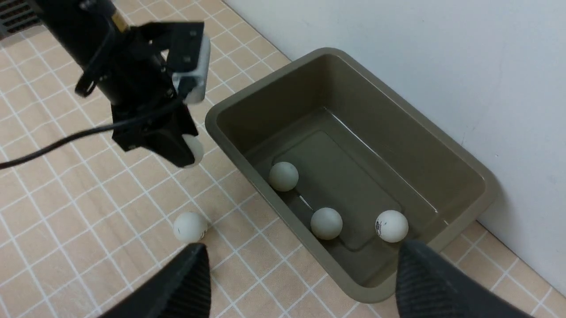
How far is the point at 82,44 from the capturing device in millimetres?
301

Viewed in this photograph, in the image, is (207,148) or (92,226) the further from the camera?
(207,148)

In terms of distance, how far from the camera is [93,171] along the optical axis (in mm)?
550

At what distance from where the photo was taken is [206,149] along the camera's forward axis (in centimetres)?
57.7

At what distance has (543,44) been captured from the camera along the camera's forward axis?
0.349m

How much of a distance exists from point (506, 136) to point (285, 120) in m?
0.290

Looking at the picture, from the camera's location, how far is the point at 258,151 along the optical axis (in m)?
0.577

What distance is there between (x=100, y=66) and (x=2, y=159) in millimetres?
348

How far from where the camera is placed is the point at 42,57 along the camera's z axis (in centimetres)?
65.8

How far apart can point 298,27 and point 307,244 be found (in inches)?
14.47

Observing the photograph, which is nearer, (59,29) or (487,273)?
(59,29)

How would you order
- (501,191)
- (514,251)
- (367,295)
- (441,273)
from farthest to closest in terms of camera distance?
(514,251) > (501,191) > (367,295) > (441,273)

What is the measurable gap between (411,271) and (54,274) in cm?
49.1

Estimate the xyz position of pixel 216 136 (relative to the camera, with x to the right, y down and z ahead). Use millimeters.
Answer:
(-90, -36, 480)

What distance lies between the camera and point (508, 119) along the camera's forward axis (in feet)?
1.379

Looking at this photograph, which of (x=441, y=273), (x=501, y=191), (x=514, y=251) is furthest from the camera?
(x=514, y=251)

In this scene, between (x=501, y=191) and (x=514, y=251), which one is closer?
(x=501, y=191)

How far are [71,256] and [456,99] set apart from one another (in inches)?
19.30

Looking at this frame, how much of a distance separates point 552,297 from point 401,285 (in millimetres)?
481

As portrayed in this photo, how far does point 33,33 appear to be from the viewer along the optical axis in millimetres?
686

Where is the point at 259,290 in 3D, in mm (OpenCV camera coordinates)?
(-38, 147, 473)

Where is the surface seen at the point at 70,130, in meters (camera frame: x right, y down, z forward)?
(-0.321, -0.053, 0.585)

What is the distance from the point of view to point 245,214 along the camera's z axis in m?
0.525
